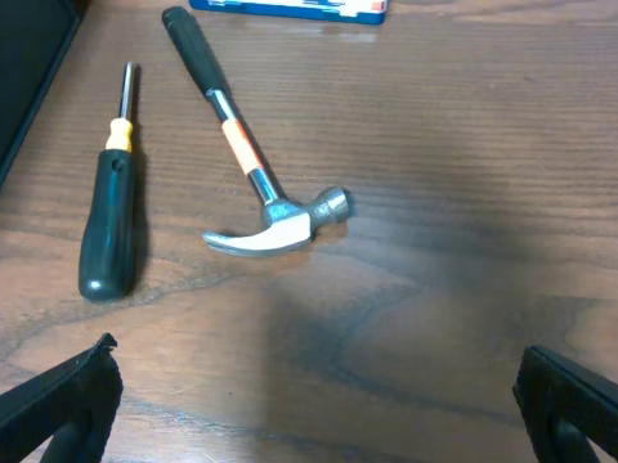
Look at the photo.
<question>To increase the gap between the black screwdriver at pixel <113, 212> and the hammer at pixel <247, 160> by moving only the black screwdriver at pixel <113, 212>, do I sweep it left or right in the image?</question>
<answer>left</answer>
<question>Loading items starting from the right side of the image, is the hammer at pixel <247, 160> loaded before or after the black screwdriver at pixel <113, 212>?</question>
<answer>before</answer>
